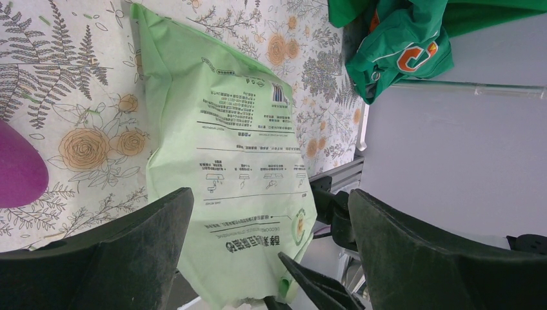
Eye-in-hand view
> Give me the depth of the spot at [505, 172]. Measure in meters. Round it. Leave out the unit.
0.62
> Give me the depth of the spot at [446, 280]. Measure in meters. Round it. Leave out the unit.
0.07
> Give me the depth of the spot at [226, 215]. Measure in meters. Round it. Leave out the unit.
0.28
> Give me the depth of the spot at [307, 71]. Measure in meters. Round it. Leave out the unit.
0.49
